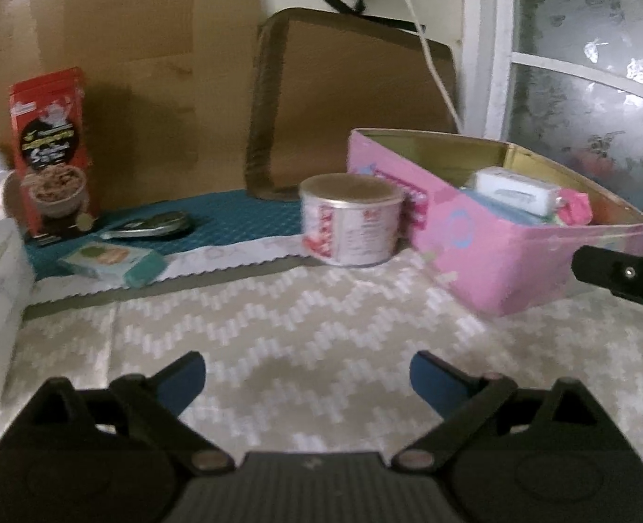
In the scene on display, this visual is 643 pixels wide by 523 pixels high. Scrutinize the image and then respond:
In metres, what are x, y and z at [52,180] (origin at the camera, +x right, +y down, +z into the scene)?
(-0.278, -0.087, 0.274)

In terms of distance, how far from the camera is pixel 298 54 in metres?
0.421

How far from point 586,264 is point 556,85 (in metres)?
0.508

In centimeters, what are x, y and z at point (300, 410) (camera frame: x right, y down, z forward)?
(-1.0, 7.1, 15.5)

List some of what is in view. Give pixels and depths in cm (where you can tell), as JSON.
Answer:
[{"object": "frosted window", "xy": [594, 70]}, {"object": "small teal packet", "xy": [113, 262], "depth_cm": 24.2}, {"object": "brown padded board", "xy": [351, 107], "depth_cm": 48.2}, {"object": "round white tub", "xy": [351, 220], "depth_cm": 25.0}, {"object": "red cereal box", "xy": [54, 154], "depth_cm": 26.6}, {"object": "pink tin box", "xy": [515, 257], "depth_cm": 19.9}]

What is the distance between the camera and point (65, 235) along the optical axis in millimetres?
303

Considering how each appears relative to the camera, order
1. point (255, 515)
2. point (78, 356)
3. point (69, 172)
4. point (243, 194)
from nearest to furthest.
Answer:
1. point (255, 515)
2. point (78, 356)
3. point (69, 172)
4. point (243, 194)

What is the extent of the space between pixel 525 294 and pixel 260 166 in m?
0.388

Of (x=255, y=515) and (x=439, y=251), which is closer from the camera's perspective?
(x=255, y=515)

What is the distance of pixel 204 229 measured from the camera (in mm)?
320

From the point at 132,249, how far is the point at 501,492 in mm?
289

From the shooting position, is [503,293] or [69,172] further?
[69,172]

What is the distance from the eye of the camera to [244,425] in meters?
0.145

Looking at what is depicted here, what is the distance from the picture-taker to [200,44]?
0.369 metres

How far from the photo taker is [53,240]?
0.973 feet

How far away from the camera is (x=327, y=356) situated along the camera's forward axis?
187 mm

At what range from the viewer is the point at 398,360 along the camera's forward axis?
18.6 cm

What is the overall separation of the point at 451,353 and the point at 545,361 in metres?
0.066
